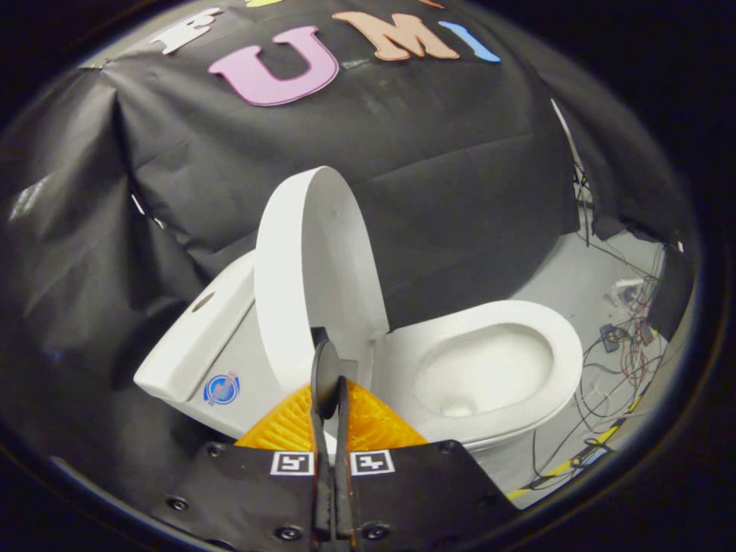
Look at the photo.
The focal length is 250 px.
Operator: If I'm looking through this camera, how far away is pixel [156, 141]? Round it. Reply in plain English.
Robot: Pixel [156, 141] lies at roughly 38cm from the camera.
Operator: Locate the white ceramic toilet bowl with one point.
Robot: [483, 368]
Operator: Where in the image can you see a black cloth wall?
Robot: [452, 169]
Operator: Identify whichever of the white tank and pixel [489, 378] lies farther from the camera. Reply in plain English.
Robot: Between the white tank and pixel [489, 378], the greater distance from the camera belongs to pixel [489, 378].
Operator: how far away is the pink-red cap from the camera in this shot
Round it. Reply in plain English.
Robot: There isn't a pink-red cap in this view.
